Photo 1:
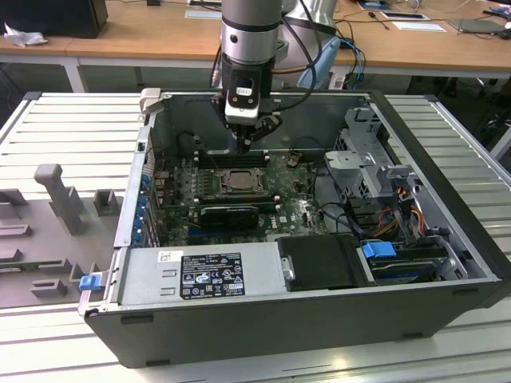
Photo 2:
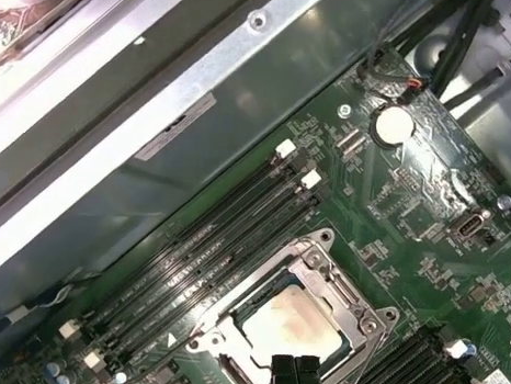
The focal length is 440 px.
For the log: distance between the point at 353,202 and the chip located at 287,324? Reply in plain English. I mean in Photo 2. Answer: Straight-line distance, the point at 353,202 to the chip located at 287,324: 74 mm.
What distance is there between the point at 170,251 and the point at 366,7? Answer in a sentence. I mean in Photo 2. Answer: The straight-line distance between the point at 170,251 and the point at 366,7 is 155 mm.
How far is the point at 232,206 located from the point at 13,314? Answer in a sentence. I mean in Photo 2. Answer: The distance of the point at 232,206 from the point at 13,314 is about 116 mm.
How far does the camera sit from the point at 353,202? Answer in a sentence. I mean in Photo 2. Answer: The distance between the lens and the point at 353,202 is 237 mm.
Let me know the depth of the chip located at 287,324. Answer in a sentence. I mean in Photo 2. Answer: From where the picture was taken, the chip located at 287,324 is about 227 mm away.
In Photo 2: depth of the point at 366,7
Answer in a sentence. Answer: The point at 366,7 lies at roughly 160 mm from the camera.
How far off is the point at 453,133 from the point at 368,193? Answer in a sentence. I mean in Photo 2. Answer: The vector from the point at 368,193 to the point at 453,133 has a length of 57 mm.
